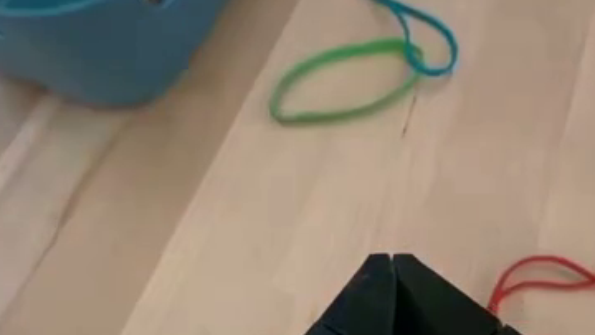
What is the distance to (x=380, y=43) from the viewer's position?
0.264m

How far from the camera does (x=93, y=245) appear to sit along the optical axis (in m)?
0.228

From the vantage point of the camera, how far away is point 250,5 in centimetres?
28.3

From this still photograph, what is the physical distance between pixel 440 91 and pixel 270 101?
0.261 ft

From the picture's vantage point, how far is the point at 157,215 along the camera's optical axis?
0.760ft

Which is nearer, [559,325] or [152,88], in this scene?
[559,325]

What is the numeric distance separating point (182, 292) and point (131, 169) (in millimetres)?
64

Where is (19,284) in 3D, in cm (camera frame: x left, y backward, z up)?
(11.4, -22.3, -4.8)

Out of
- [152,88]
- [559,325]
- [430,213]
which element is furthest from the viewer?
[152,88]

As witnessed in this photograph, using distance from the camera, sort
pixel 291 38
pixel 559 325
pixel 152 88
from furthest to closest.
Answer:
pixel 291 38, pixel 152 88, pixel 559 325

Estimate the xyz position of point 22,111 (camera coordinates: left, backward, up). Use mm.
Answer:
(132, -264, 27)

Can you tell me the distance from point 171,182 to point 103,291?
53 mm

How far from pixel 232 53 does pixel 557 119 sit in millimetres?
157

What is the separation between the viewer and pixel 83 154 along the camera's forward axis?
0.250 meters

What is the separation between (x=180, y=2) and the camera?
0.226m

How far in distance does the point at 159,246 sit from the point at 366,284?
15.4cm

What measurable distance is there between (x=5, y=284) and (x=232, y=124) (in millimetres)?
116

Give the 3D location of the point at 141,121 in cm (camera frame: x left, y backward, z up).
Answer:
(7.3, -25.5, 2.1)

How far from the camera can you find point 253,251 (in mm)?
220

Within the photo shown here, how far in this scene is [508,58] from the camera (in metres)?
0.254

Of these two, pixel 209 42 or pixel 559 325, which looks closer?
pixel 559 325

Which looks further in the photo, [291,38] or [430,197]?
[291,38]

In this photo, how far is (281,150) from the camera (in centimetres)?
24.1
